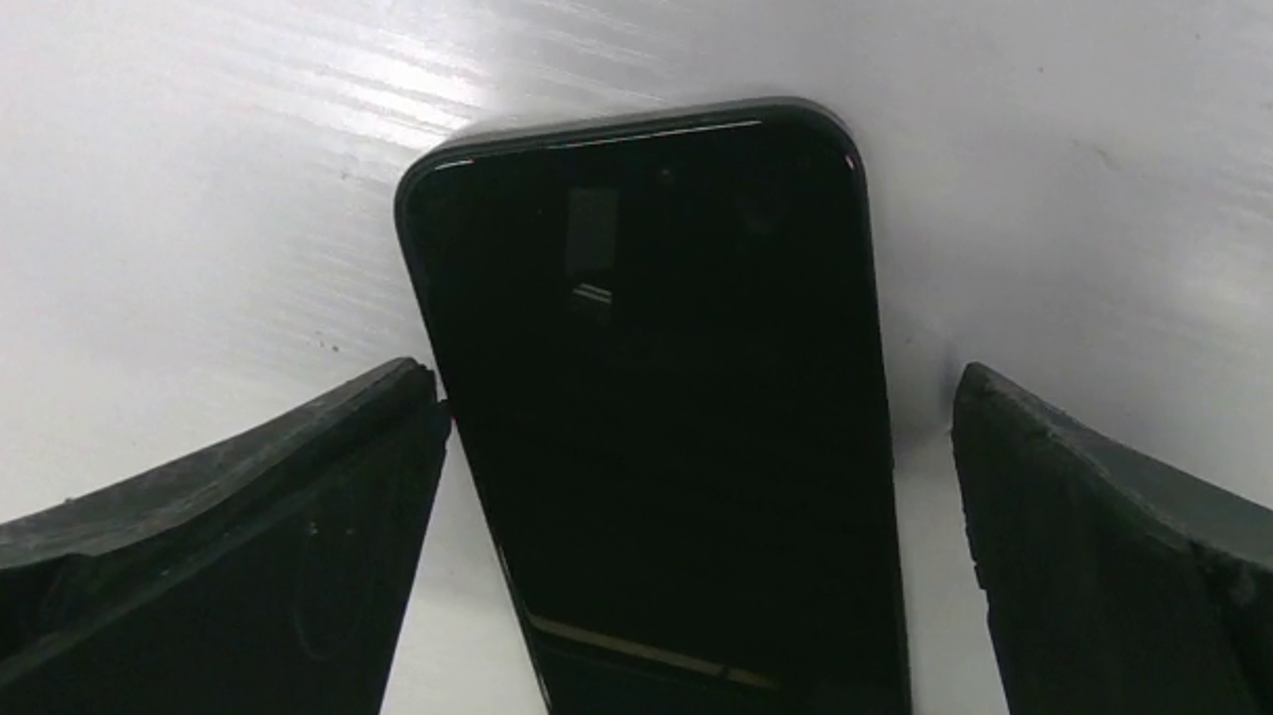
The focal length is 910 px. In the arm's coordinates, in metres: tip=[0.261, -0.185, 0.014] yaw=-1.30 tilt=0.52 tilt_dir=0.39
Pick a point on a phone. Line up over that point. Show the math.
Phone: at (638, 249)
Where the gripper would land: (691, 376)
Gap right in the picture ≈ -0.007 m
Gap up in the picture ≈ 0.023 m
Picture right, in the arm's axes = (cos(yaw), sin(yaw)) = (cos(-1.30), sin(-1.30)) = (0.267, -0.964)
Picture up, in the arm's axes = (-sin(yaw), cos(yaw)) = (0.964, 0.267)
Move = gap right × picture right + gap up × picture up = -0.007 × (0.267, -0.964) + 0.023 × (0.964, 0.267) = (0.020, 0.013) m
Target = tip + move = (0.261, -0.185) + (0.020, 0.013) = (0.281, -0.172) m
Length of the move = √(0.020² + 0.013²) = 0.024 m
Lined up already (within 0.02 m)? 0.024 ≥ 0.02, so no
